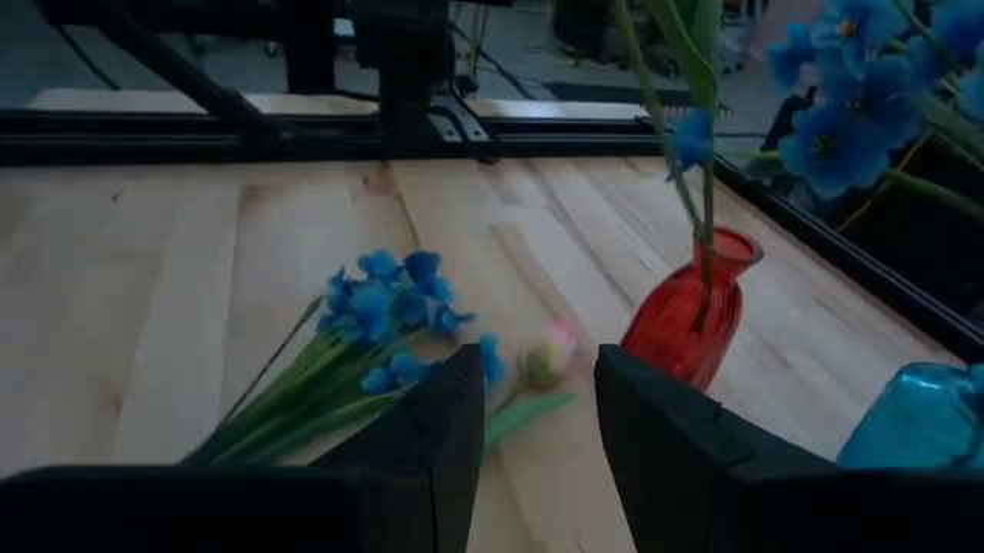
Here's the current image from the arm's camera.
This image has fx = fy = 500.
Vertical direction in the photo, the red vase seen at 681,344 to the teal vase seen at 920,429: down.
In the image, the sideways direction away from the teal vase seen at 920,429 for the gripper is left.
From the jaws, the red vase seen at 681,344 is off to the right as seen in the photo.
